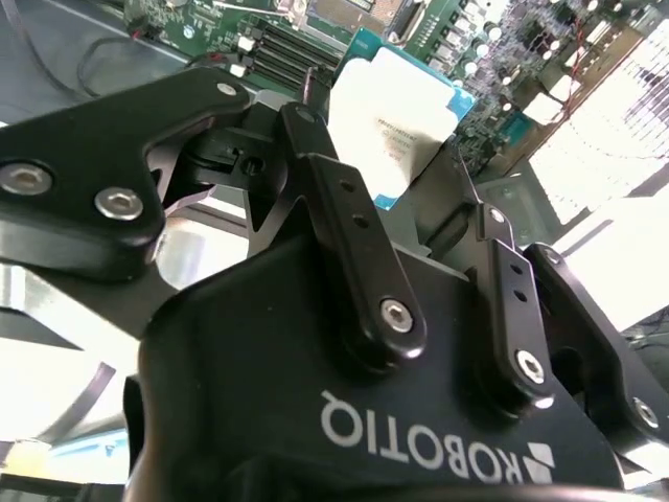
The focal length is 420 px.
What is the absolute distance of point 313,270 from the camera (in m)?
0.069

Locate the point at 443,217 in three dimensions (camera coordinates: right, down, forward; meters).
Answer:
(0.031, -0.009, 0.119)

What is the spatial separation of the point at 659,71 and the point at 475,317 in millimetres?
264

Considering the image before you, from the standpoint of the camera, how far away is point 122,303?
0.064 meters

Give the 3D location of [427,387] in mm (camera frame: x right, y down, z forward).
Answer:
(14, 20, 61)

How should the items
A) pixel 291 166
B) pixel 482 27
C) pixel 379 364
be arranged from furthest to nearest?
pixel 482 27 > pixel 291 166 > pixel 379 364

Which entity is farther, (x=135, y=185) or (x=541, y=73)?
(x=541, y=73)

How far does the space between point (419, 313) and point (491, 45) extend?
0.292m

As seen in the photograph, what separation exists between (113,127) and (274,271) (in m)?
0.040

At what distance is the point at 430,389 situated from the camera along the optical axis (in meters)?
0.061

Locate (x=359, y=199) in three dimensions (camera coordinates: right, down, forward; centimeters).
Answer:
(0.5, -1.0, 7.9)

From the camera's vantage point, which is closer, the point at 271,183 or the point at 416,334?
the point at 416,334

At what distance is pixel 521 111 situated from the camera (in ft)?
1.062

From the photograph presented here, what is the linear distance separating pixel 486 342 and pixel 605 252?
0.230 metres

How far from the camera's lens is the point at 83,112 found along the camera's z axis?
73 millimetres

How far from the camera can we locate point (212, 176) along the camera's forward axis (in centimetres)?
10.1

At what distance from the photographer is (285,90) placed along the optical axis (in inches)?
12.54

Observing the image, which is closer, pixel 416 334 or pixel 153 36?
pixel 416 334

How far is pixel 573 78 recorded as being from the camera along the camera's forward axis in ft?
0.927

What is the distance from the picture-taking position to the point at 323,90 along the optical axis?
14.0cm

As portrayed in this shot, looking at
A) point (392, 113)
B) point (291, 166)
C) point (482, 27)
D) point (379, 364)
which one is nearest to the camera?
point (379, 364)

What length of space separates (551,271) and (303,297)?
7.3 centimetres
